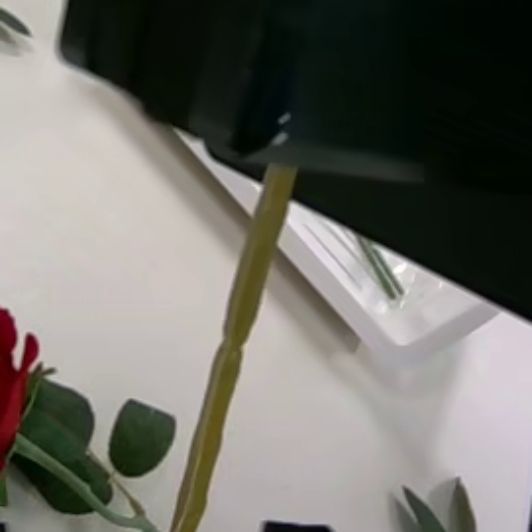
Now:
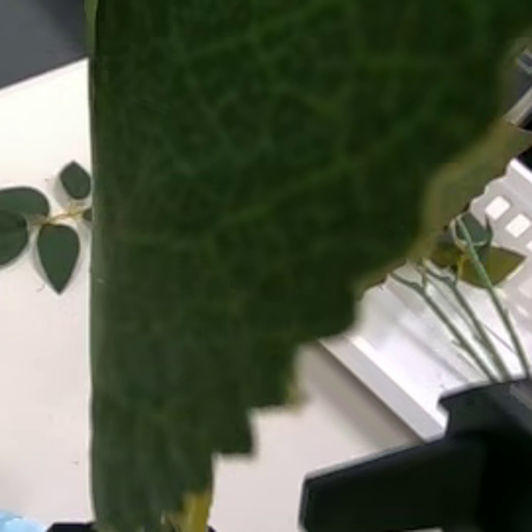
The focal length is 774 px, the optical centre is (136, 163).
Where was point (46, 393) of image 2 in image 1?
out of view
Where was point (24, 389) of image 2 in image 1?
out of view
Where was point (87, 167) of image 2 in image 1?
out of view
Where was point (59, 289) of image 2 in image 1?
out of view
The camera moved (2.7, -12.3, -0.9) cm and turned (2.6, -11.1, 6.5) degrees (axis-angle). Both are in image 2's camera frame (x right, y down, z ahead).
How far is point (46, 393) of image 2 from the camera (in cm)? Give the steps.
Same point in image 1: out of view, so can't triangulate
Depth by eye ≈ 49.4 cm
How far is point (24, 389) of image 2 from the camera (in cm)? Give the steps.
Same point in image 1: out of view, so can't triangulate
Depth by eye ≈ 48.9 cm
